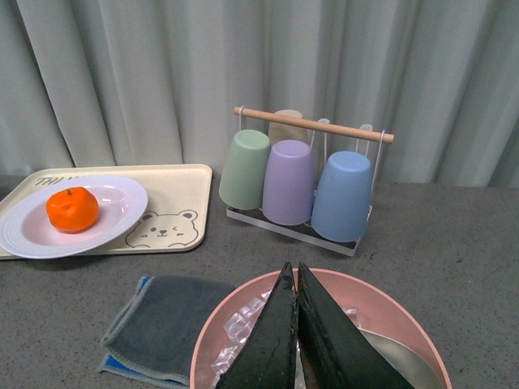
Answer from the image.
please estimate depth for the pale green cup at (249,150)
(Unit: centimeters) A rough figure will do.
Roughly 45 centimeters.
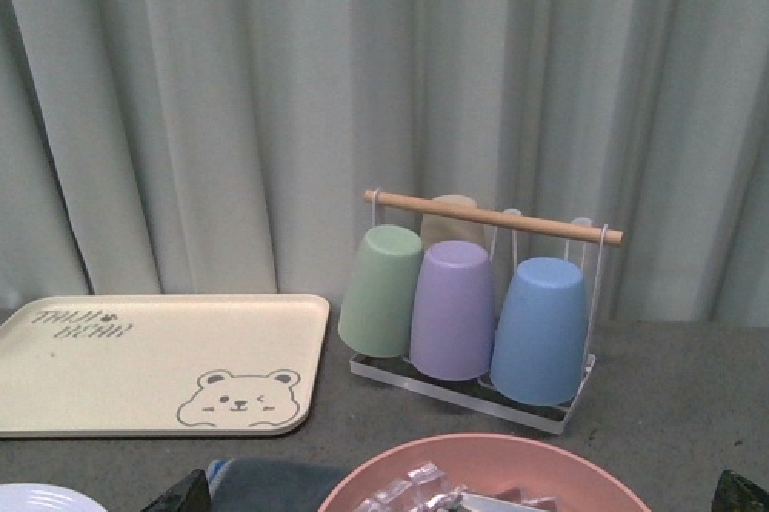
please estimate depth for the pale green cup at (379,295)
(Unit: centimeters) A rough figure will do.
Roughly 55 centimeters.
